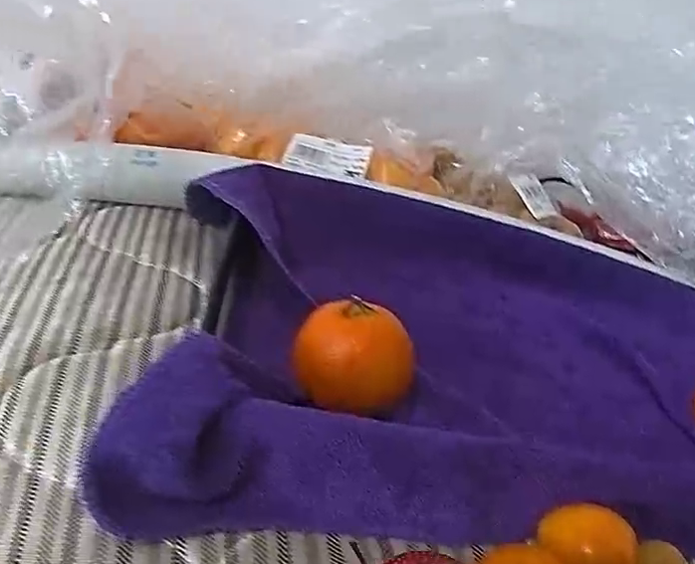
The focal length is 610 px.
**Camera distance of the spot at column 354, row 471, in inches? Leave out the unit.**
6.6

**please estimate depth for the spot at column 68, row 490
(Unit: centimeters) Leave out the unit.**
16.5

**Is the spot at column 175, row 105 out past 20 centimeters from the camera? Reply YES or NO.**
YES

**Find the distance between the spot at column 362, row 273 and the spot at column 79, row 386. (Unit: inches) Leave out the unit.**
6.3

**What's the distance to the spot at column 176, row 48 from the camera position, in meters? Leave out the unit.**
0.442

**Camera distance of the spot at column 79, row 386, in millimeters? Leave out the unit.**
206

